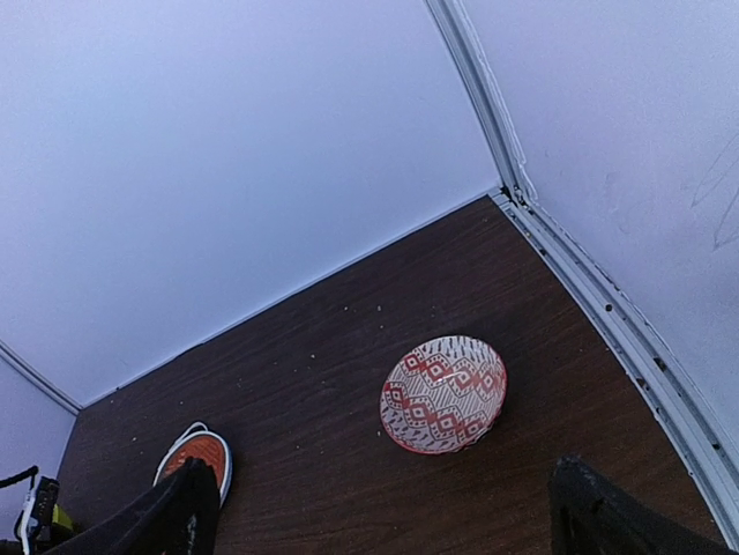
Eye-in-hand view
Which object lies further away from the lens, the surface at (263, 253) or the surface at (50, 419)?
surface at (50, 419)
Of the surface at (677, 27) and the surface at (680, 337), which lies nearer to the camera?
surface at (677, 27)
Report the depth value at the surface at (156, 170). (Unit: cm)
52.1
quick check: the surface at (259, 220) or the surface at (498, 325) closer to cam?
surface at (498, 325)
Please determine how far apart the surface at (680, 337) and the surface at (677, 27) are. (Unit: cm)
25.3
If you measured straight from the surface at (498, 325) to the surface at (259, 220) with a ruler, what would you get? (Unit: cm)
39.0
